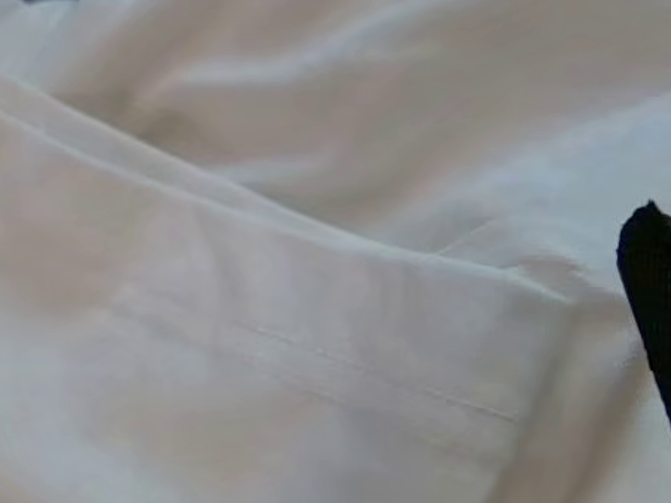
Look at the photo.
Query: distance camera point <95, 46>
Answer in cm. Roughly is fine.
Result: 21 cm.
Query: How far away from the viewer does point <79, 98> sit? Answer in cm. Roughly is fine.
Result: 21 cm.
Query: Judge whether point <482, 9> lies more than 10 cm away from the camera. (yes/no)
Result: Yes.
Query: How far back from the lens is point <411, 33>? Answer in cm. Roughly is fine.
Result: 19 cm.
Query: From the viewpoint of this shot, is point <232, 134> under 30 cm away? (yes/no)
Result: Yes.
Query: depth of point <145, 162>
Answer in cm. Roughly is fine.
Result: 19 cm.
